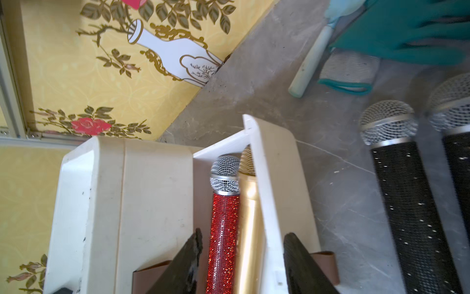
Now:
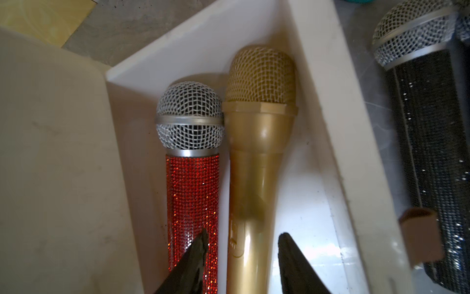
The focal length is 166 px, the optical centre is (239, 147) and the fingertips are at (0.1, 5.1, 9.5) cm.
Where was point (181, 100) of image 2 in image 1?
[219, 167]
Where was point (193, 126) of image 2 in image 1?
[223, 180]
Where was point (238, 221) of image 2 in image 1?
[243, 233]
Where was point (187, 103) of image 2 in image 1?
[222, 169]
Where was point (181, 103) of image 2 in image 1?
[219, 169]
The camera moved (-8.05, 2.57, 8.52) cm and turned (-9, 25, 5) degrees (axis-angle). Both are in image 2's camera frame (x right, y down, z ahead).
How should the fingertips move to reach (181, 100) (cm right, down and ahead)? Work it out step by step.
In image 1: (219, 167)
Lens distortion: small, but non-square pixels can throw off triangulation
Depth ≈ 11.1 cm
Right of the camera ≈ -4.0 cm
Down from the camera ≈ -3.0 cm
From the fingertips = (right, down, depth) - fingertips = (-4.0, -3.0, 11.1) - (0.1, 5.1, 9.5) = (-4.1, -8.1, 1.6) cm
Between the fingers? no
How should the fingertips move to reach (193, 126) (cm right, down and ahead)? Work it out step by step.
In image 1: (223, 180)
Lens distortion: small
Corrected for the turn = (223, 180) rotated by (9, -25, -5) degrees = (145, 161)
Parallax in x = 145 - 193 = -48 px
Pixels from centre = 145 - 239 = -94 px
Depth = (focal length × move right - pixels from centre × move ahead) / parallax = (166 × (-8.05) - (-94) × 8.52) / (-48) = (-1336.3 - (-800.88)) / (-48) = -535.42 / (-48) = 11.2 cm
Right of the camera = (x - centre x) × depth / focal length = (193 - 239) × 11.2 / 166 = -3.1 cm
Down from the camera = (y - centre y) × depth / focal length = (126 - 147) × 11.2 / 166 = -1.4 cm
From the fingertips = (right, down, depth) - fingertips = (-3.1, -1.4, 11.2) - (0.1, 5.1, 9.5) = (-3.2, -6.5, 1.7) cm
Between the fingers? no
